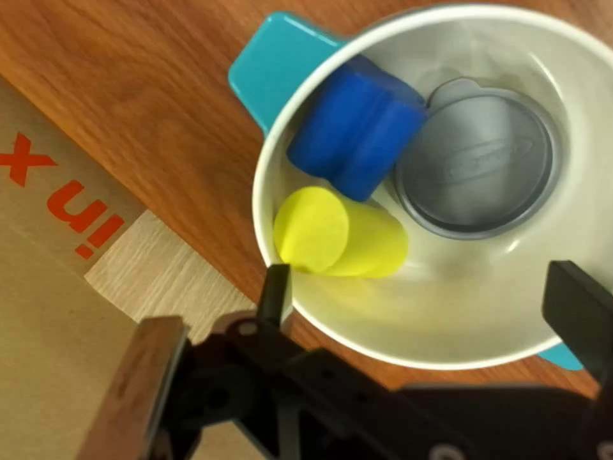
Input: In which direction, right or left, would the grey lid travel across the frame if it were taken away from the middle?
Output: right
Input: From the camera's viewpoint, would 'go left of the teal handle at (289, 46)' be a good hint for finding the grey lid?
Output: no
Input: If both were identical tools, which would look larger to this wrist camera, the teal handle or the grey lid?
Output: the teal handle
Input: In a depth map where nearer surfaces are rendered brighter, which of the grey lid or the teal handle would appear brighter?
Output: the teal handle
